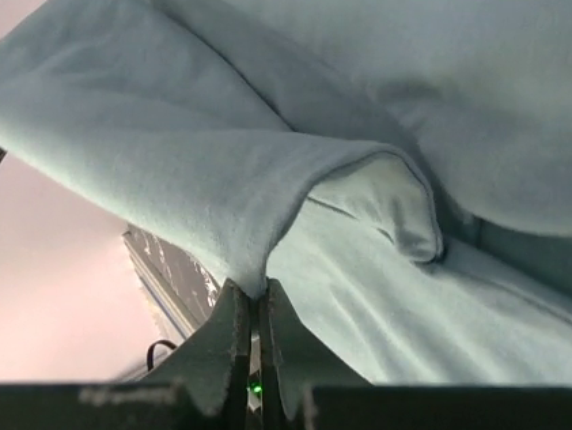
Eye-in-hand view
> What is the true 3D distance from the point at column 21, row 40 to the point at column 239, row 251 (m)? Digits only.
0.16
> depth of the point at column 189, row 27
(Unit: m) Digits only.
0.24
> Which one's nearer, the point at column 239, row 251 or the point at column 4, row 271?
point at column 239, row 251
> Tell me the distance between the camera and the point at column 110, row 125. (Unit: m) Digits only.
0.18
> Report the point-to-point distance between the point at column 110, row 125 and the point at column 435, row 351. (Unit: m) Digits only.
0.14
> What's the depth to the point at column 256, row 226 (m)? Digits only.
0.14
